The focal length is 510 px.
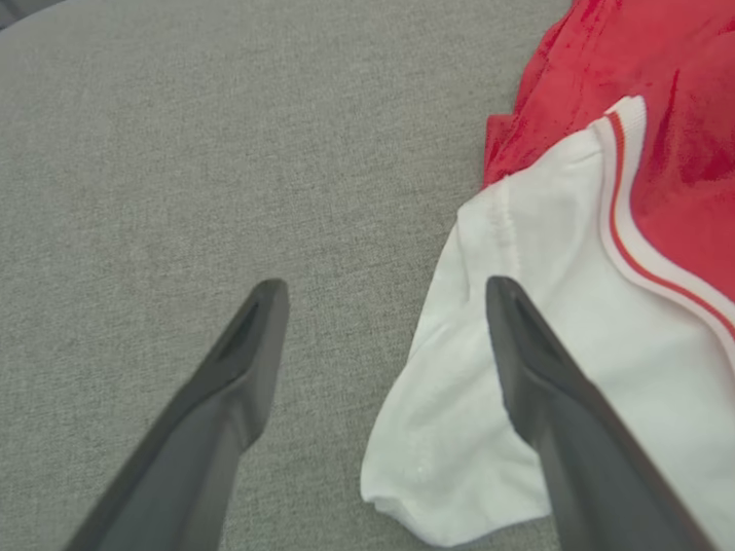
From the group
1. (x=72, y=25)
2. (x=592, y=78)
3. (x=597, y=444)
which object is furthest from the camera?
(x=72, y=25)

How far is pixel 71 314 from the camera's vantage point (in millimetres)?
193

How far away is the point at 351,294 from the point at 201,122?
0.119 metres

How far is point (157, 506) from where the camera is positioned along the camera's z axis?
6.4cm

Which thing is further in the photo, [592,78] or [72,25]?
[72,25]

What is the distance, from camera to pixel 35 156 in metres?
0.244

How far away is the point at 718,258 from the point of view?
0.152 meters

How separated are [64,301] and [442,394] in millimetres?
152

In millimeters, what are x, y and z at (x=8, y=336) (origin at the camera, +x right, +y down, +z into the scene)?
(-140, 24, 193)

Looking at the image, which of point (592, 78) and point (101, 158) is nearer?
point (592, 78)

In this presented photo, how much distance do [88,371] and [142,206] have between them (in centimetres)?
7.2

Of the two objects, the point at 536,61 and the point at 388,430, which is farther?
the point at 536,61

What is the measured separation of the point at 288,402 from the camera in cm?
16.4

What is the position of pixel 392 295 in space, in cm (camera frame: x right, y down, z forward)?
(0.9, 0.7, 17.4)

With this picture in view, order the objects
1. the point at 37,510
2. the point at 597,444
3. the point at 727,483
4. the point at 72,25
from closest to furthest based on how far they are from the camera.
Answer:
the point at 597,444, the point at 727,483, the point at 37,510, the point at 72,25

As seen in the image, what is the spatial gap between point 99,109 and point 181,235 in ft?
0.348

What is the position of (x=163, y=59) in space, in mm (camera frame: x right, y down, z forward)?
(-108, -116, 262)

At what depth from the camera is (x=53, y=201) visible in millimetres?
225

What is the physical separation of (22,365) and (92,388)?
0.113ft

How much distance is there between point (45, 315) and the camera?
0.640ft

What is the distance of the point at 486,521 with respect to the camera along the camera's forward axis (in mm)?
139

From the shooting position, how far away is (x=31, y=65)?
11.44 inches
